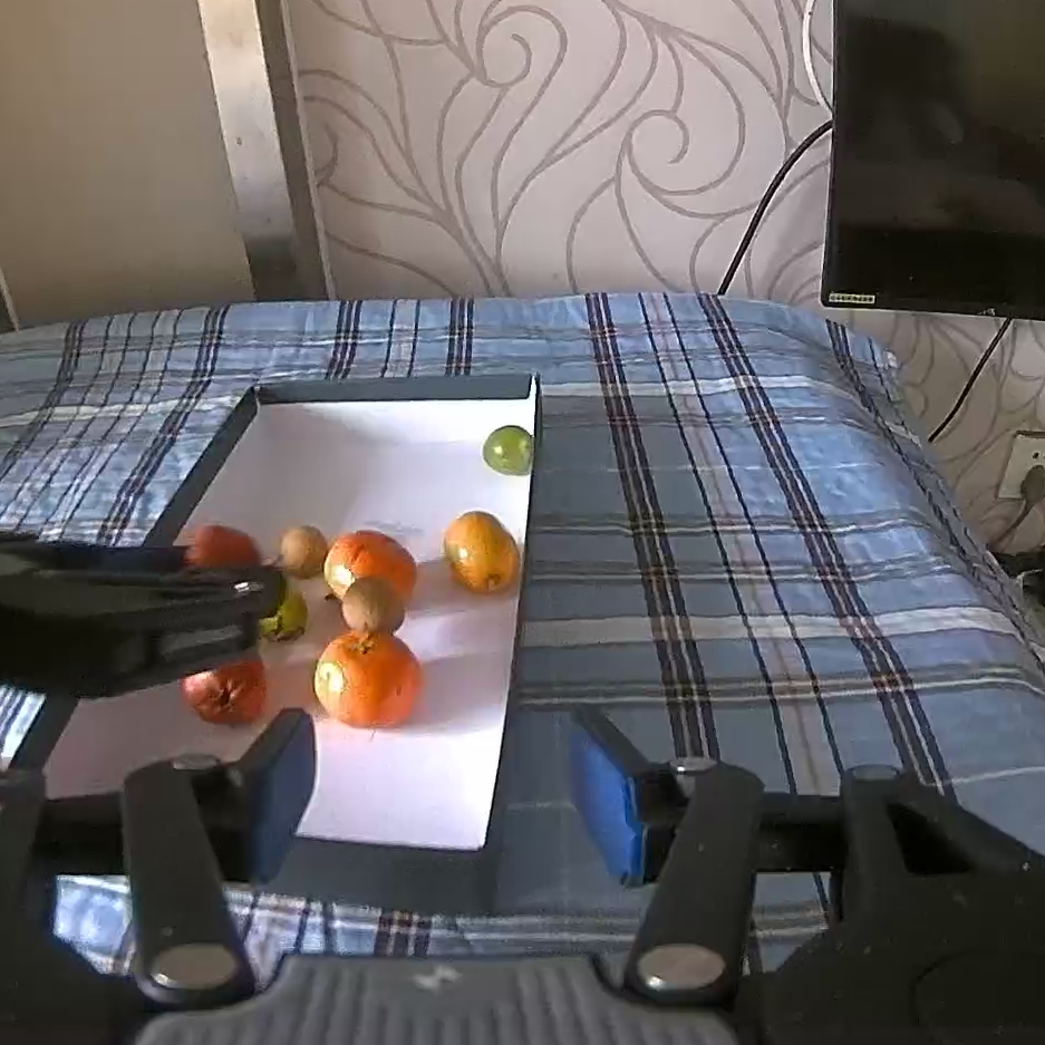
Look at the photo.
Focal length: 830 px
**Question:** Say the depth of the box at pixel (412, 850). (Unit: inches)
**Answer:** 8.8 in

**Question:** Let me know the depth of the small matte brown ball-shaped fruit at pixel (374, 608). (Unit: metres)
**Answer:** 0.324 m

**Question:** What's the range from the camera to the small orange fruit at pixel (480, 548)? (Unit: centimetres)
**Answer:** 35.7 cm

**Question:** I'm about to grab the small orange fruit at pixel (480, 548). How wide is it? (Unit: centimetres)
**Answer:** 3.7 cm

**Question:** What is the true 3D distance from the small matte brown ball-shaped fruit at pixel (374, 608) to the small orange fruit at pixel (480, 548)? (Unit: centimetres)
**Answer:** 5.8 cm

